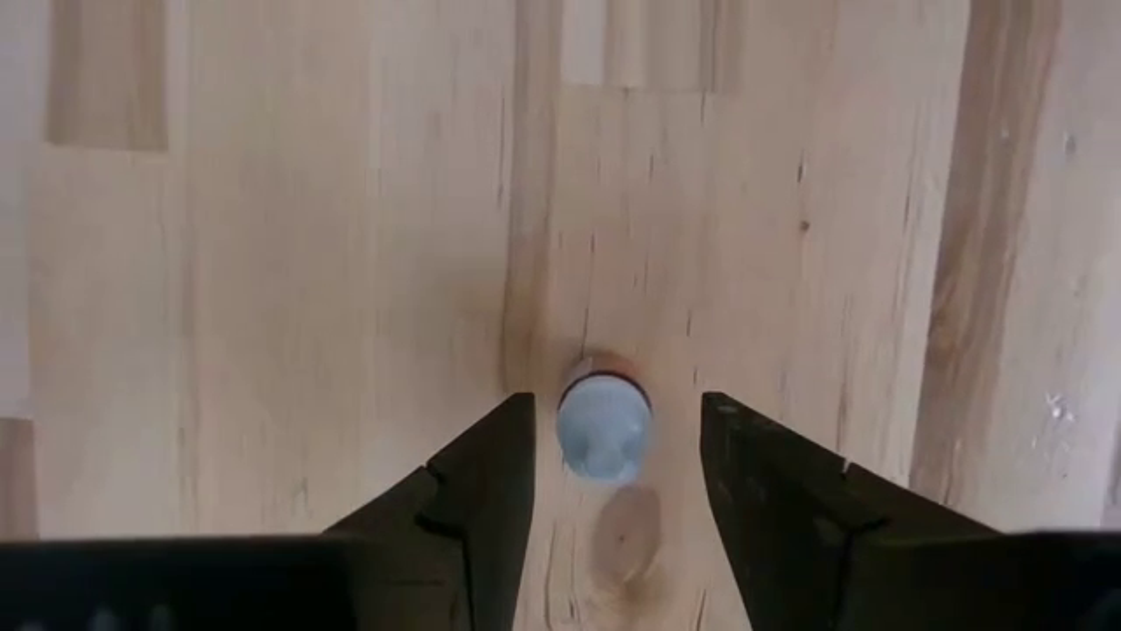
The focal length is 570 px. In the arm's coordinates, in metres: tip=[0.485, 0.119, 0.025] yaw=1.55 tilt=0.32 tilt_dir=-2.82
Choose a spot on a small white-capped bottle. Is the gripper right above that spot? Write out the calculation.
Small white-capped bottle: at (605, 414)
Where the gripper would land: (624, 413)
Offset right in the image: about -0.003 m
Offset up in the image: about 0.003 m
Image right, in the arm's axes = (cos(yaw), sin(yaw)) = (cos(1.55), sin(1.55)) = (0.021, 1.000)
Image up, in the arm's axes = (-sin(yaw), cos(yaw)) = (-1.000, 0.021)
Move = offset right * image right + offset up * image up = -0.003 * (0.021, 1.000) + 0.003 * (-1.000, 0.021) = (-0.003, -0.003) m
Target = tip + move = (0.485, 0.119) + (-0.003, -0.003) = (0.482, 0.116) m
Length of the move = sqrt((-0.003)^2 + (-0.003)^2) = 0.004 m
Lined up (within 0.02 m)? 0.004 < 0.02, so yes
